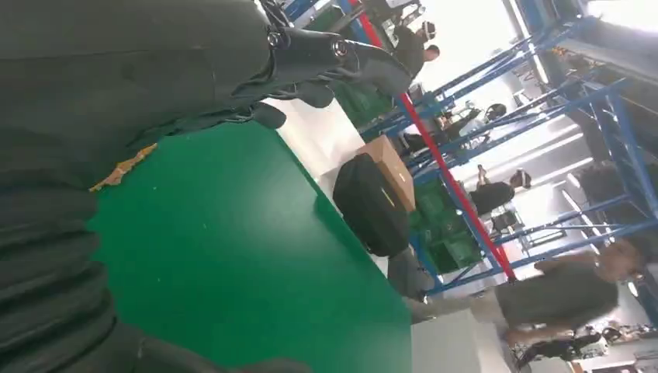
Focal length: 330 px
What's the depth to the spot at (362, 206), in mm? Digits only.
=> 865
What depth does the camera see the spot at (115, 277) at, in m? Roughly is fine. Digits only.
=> 0.35
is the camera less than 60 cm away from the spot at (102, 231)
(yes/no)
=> Yes.
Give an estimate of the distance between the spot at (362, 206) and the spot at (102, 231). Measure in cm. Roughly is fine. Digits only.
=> 60
